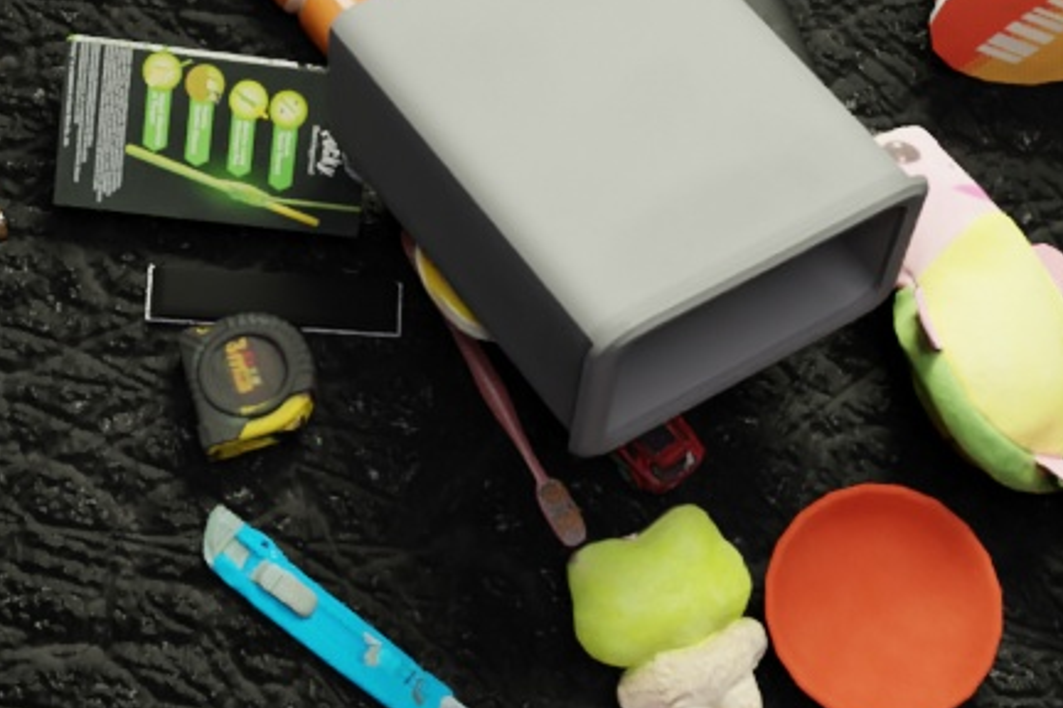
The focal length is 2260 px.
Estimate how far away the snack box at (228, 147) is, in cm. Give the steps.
Opposite edges: (57, 160), (367, 195)
Real size ≈ 15.4 cm
Apparent size = √((367 − 57)² + (195 − 160)²) = 312 px
Distance = focal length × real size / apparent size = 2260 × 15.4 / 312 = 111.6 cm
